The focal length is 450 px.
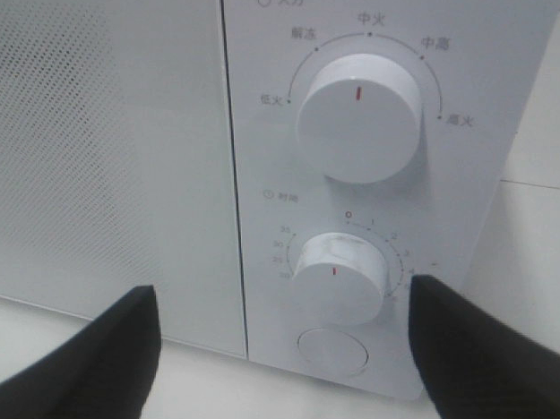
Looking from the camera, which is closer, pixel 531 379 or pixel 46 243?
pixel 531 379

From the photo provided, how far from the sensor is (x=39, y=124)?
188 millimetres

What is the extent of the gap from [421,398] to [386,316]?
8.9 centimetres

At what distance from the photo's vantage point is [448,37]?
12.5cm

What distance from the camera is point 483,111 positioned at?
0.135 meters

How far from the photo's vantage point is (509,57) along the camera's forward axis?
12.4 cm

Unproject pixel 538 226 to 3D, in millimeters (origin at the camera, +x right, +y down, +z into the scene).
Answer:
(214, 14, 377)

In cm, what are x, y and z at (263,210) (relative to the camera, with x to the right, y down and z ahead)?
(-0.7, 0.1, 18.2)

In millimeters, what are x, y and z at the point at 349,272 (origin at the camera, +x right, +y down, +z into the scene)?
(26, 23, 167)

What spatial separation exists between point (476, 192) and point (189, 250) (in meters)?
0.126

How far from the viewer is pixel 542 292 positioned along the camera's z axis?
32.2 centimetres

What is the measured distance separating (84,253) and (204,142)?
11.2cm

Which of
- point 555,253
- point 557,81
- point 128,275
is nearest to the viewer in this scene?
point 128,275

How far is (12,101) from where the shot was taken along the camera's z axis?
0.184 metres

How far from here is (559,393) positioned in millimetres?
66

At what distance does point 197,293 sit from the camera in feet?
0.759

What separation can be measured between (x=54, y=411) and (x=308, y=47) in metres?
0.113

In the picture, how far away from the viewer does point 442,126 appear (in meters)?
0.141

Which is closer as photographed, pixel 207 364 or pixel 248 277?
pixel 248 277

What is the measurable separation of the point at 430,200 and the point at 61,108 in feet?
0.480

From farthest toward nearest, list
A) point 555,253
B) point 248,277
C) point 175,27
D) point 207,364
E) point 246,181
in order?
point 555,253, point 207,364, point 248,277, point 246,181, point 175,27

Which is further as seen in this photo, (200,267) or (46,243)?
(46,243)
